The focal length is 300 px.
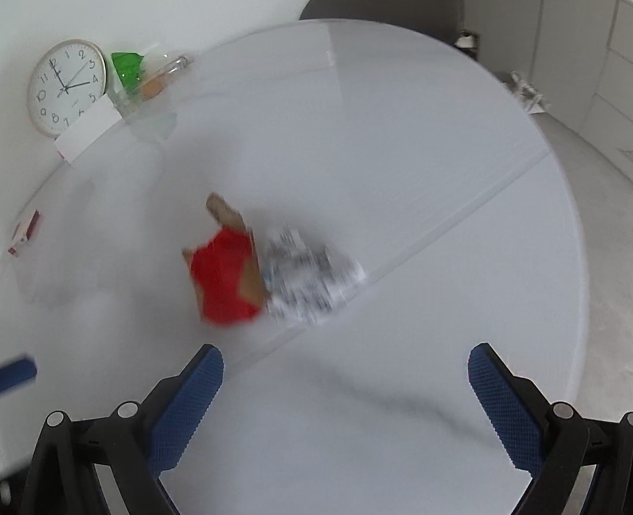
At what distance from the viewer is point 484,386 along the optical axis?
0.284ft

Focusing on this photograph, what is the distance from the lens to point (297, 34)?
0.54 metres

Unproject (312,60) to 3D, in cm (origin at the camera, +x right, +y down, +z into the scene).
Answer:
(-1.5, -33.7, 43.7)

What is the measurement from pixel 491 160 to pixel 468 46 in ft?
6.26

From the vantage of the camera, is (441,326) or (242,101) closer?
(441,326)

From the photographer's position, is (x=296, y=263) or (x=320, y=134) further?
(x=320, y=134)

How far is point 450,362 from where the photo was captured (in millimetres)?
174

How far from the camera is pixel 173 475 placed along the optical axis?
0.571ft

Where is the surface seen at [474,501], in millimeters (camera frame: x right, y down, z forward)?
(95, 155, 123)

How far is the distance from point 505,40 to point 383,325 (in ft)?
6.24

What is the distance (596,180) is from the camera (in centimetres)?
96.0

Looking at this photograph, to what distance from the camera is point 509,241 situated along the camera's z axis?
20.3 cm

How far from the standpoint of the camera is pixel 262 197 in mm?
287

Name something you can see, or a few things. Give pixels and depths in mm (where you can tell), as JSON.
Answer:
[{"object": "foil", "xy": [307, 279], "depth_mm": 187}, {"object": "grey chair", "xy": [385, 3]}, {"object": "wrapper", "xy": [224, 274], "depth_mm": 203}]

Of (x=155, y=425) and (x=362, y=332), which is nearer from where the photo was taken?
(x=155, y=425)

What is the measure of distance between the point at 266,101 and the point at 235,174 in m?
0.15

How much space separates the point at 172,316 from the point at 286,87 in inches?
13.80

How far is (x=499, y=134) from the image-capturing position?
10.32 inches
